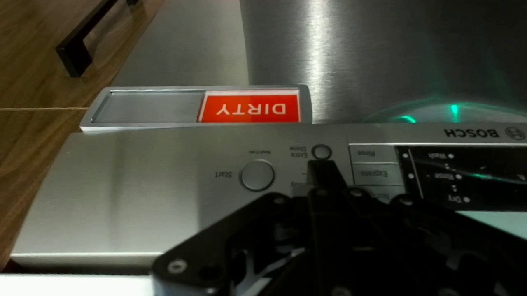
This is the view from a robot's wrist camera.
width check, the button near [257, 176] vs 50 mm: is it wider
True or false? False
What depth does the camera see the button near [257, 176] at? It's roughly 190 mm from the lens.
